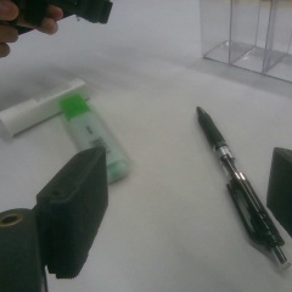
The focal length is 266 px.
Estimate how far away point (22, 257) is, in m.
0.05
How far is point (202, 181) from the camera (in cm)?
19.0
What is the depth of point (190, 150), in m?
0.21
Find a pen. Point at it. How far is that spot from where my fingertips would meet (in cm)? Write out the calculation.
Where the fingertips would meet: at (184, 161), depth ≈ 11.2 cm
Pen: at (229, 164), depth ≈ 18.7 cm
Ahead = object depth - fingertip depth = 18.7 - 11.2 = 7.5 cm
Right of the fingertips ≈ 3.8 cm
Down from the fingertips ≈ 0.7 cm
Total distance = sqrt(ahead^2 + right^2 + down^2) = sqrt(7.5^2 + 3.8^2 + 0.7^2) = 8.4 cm
